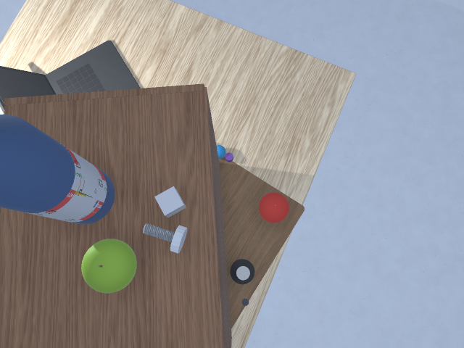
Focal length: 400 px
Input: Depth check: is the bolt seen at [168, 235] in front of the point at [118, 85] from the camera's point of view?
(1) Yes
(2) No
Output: (1)
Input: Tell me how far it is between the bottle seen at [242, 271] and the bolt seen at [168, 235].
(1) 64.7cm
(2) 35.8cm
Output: (2)
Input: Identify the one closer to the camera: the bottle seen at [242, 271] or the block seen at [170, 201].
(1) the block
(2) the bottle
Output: (1)
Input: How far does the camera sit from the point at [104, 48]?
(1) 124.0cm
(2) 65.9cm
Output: (1)
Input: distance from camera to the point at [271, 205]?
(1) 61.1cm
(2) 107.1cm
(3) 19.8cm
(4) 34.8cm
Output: (2)
